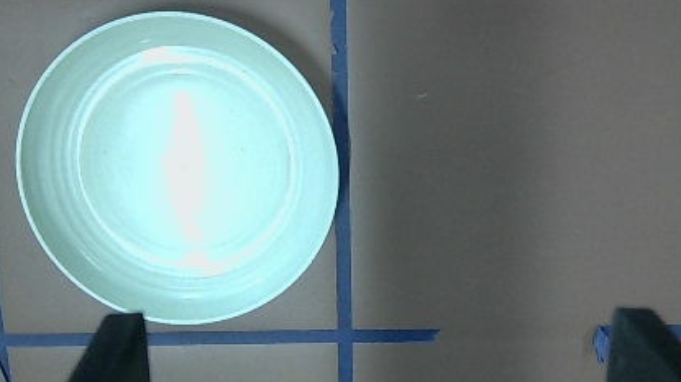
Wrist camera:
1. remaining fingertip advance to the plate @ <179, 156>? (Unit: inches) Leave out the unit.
12.8
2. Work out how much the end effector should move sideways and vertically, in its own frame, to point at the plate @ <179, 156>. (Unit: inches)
left 4.3, down 1.4
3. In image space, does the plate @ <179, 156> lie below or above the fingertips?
above
